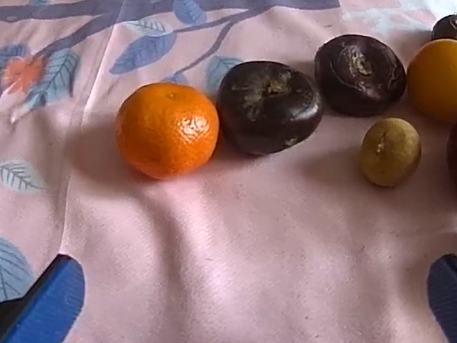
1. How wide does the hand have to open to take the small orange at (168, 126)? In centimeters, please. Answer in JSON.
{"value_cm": 3.7}
